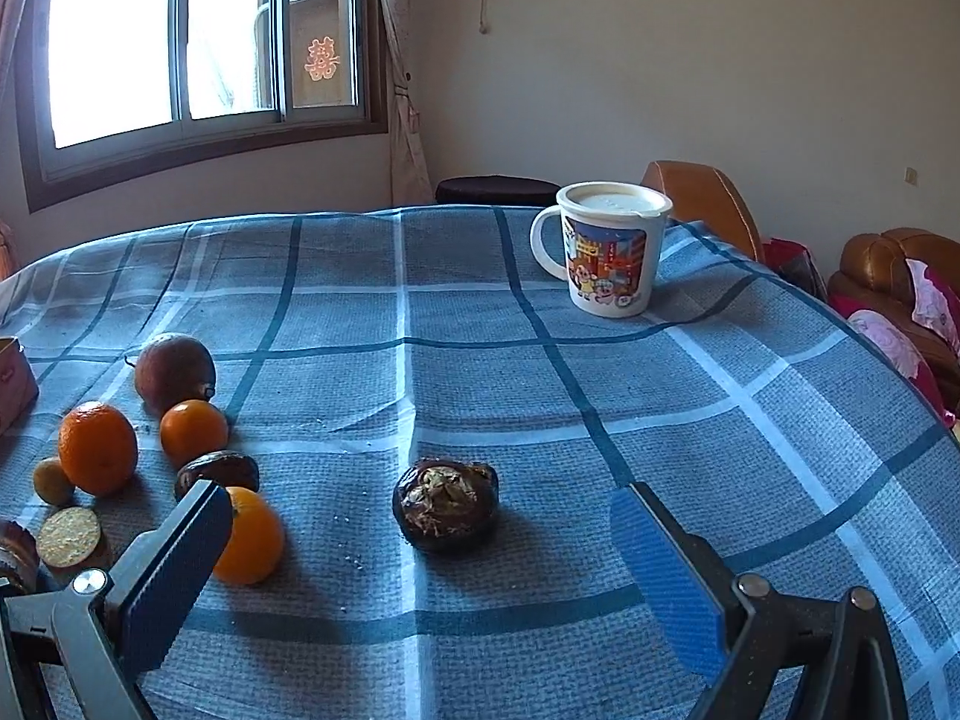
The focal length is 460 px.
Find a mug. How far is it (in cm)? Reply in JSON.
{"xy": [611, 224], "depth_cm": 30.9}
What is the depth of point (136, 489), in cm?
19.2
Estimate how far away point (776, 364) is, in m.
0.223
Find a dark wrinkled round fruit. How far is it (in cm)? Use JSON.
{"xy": [442, 503], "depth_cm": 16.4}
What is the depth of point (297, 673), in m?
0.121
